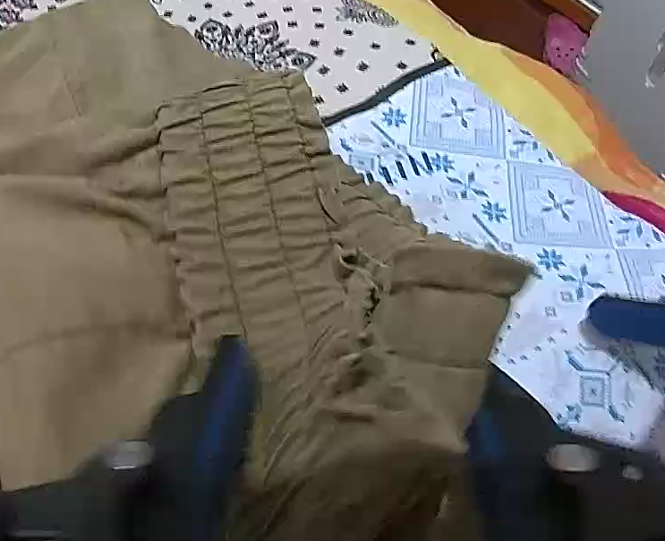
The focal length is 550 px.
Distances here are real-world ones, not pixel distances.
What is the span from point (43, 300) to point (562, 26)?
52.84 inches

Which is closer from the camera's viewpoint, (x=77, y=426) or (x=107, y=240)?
(x=77, y=426)

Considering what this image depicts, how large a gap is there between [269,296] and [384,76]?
0.207 metres

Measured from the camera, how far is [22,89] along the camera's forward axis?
0.723 feet

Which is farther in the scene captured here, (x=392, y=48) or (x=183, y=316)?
(x=392, y=48)

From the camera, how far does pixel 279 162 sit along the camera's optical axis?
15.1 centimetres

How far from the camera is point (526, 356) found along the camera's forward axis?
0.211m

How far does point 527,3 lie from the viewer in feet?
4.115

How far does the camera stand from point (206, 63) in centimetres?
25.8

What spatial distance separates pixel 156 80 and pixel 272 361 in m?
0.174

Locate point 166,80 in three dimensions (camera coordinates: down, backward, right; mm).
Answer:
(-88, -241, -79)

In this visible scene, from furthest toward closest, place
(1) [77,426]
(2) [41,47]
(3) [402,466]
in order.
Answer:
1. (2) [41,47]
2. (1) [77,426]
3. (3) [402,466]

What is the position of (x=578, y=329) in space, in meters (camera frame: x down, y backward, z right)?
(0.027, -0.218, 0.105)

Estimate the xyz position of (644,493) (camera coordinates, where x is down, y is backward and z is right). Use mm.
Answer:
(33, -65, 44)

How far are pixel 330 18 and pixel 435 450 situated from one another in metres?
0.300

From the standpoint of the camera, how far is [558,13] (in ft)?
3.853

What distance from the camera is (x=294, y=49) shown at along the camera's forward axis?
308 mm

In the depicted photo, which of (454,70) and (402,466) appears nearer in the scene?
(402,466)

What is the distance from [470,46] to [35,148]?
279mm

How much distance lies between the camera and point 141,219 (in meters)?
0.150

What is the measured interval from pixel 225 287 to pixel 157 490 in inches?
2.65

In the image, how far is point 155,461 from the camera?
0.079 m

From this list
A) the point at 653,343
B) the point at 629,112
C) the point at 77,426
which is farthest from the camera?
the point at 629,112
